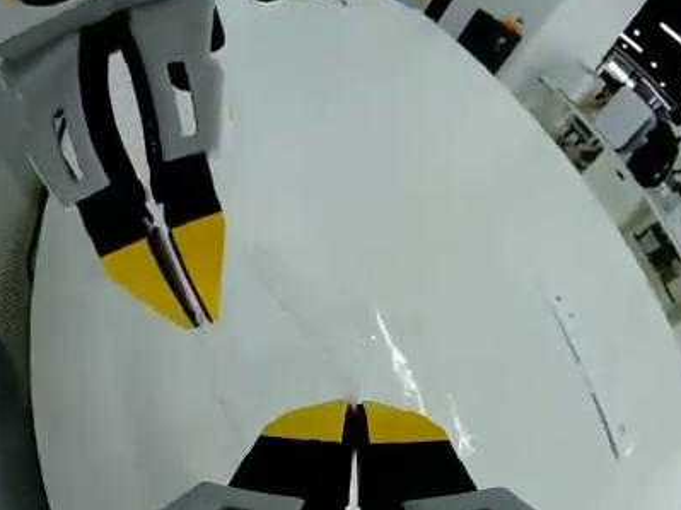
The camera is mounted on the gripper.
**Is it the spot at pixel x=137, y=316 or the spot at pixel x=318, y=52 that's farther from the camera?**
The spot at pixel x=318, y=52.

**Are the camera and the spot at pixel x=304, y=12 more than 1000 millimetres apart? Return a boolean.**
False

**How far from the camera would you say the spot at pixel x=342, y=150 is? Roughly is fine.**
441 millimetres.

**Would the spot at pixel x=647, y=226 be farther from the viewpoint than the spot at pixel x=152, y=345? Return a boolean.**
True

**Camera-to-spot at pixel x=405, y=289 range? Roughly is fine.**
352 millimetres.

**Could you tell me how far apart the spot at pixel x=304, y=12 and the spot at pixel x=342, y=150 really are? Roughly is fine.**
526 millimetres.

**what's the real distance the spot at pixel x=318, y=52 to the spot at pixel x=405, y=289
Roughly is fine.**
492 millimetres.

